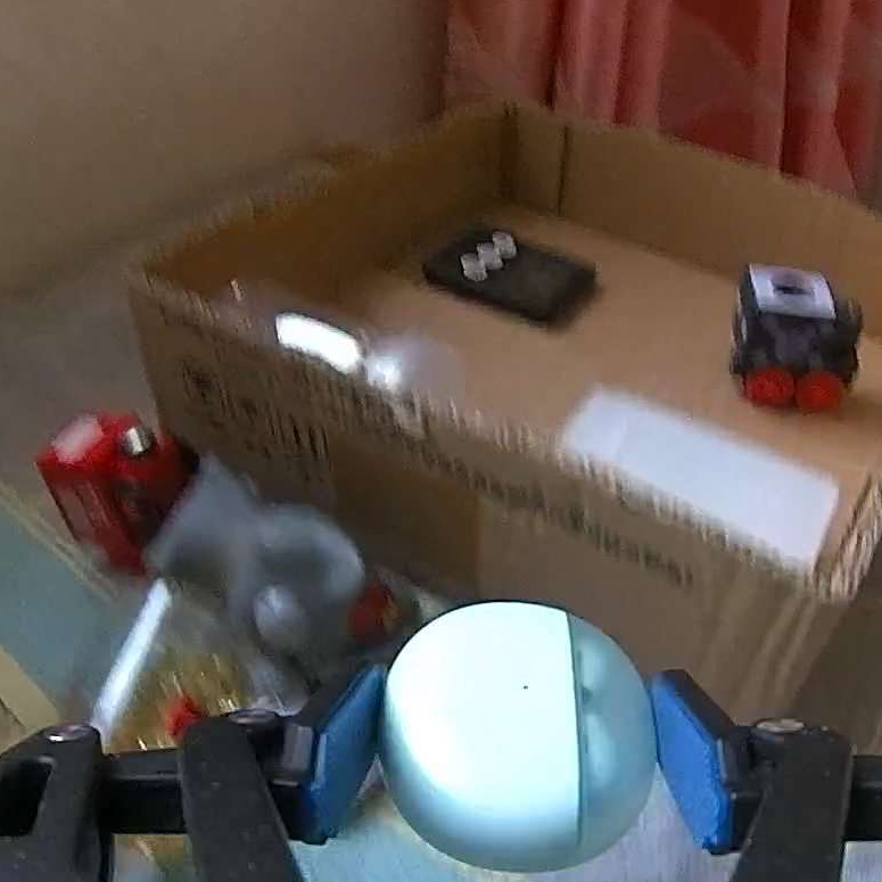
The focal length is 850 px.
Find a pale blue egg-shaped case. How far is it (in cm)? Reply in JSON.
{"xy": [514, 749], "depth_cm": 12.0}
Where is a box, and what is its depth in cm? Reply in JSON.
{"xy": [503, 481], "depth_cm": 22.0}
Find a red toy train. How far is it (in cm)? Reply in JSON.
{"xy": [110, 481], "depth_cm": 24.3}
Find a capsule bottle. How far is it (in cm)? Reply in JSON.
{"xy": [184, 681], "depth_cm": 20.5}
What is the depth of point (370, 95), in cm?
56.2
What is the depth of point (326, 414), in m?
0.244
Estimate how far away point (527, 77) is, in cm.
54.9
